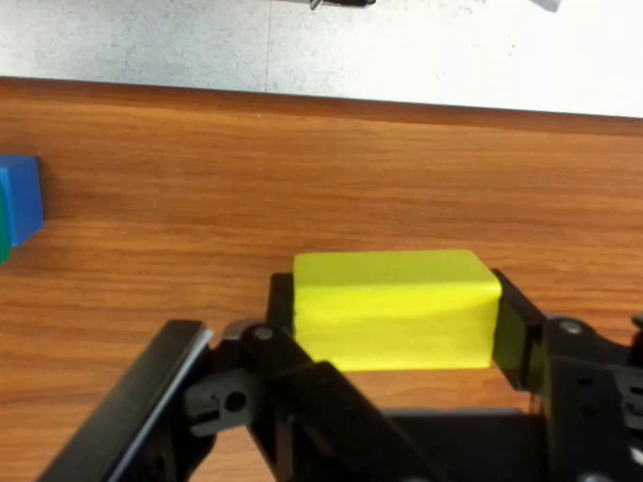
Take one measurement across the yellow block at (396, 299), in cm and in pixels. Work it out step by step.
Real size ≈ 3.9 cm
Edge pixels: (396, 251), (398, 370)
Apparent size = √((398 - 396)² + (370 - 251)²) = 119 px
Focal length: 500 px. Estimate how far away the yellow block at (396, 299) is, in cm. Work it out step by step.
Depth = focal length × real size / apparent size = 500 × 3.9 / 119 = 16.4 cm
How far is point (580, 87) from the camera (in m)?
1.012
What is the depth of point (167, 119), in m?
0.204
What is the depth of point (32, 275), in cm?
21.7
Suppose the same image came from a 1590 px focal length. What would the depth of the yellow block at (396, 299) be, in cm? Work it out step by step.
Depth = focal length × real size / apparent size = 1590 × 3.9 / 119 = 52.1 cm
